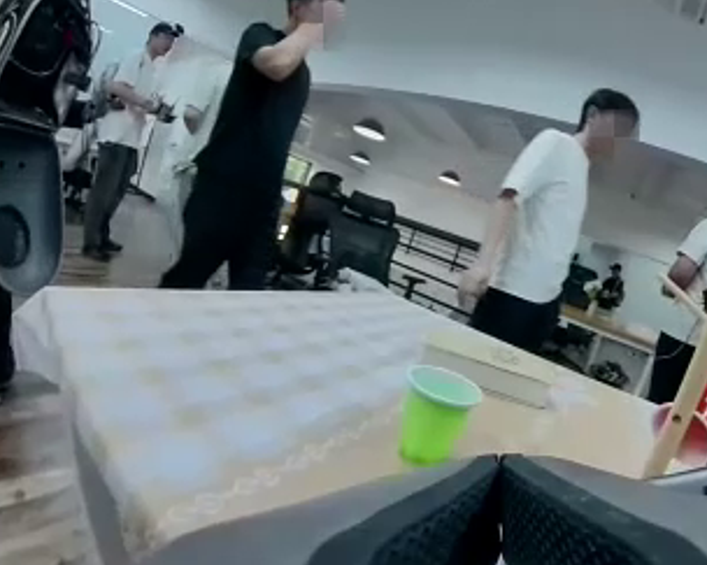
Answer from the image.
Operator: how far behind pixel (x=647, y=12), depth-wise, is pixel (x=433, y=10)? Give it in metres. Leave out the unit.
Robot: 1.32
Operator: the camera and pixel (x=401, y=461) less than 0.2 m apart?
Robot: No
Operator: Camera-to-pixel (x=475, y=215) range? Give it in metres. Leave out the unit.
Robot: 5.07
